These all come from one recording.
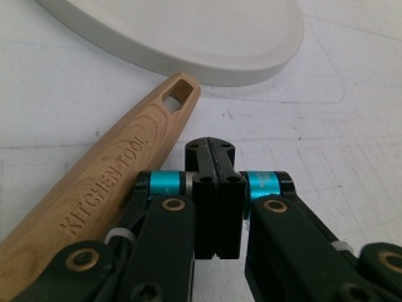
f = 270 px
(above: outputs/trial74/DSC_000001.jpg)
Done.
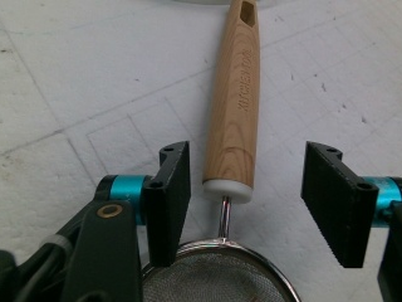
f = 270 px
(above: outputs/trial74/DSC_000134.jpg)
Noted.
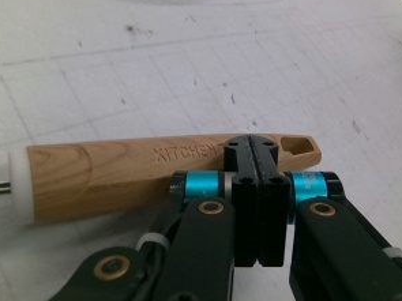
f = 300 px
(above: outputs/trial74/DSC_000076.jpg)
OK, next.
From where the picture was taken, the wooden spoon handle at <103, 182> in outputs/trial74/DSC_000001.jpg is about 2.9in away.
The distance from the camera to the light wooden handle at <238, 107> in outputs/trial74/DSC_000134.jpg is 4.6in.
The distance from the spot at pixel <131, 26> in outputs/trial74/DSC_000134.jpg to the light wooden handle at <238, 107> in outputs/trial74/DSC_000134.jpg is 3.0in.
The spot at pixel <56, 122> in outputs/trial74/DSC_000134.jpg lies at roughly 4.6in from the camera.
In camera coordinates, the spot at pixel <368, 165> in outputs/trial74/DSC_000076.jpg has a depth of 6.7in.
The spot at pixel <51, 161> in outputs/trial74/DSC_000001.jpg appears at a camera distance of 3.6in.
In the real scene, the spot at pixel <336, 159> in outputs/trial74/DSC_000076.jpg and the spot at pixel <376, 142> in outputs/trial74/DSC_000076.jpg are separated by 2.0in, point to point.
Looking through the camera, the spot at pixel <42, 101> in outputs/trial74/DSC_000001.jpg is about 4.0in away.
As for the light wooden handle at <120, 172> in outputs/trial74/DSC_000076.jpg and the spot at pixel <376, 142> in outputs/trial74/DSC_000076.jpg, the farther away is the spot at pixel <376, 142> in outputs/trial74/DSC_000076.jpg.
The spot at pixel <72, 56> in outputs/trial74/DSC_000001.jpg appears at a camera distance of 4.6in.
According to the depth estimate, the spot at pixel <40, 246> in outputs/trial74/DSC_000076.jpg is 3.3in from the camera.
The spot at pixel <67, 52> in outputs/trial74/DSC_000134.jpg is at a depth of 5.2in.
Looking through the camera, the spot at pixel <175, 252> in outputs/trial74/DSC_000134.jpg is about 3.0in away.
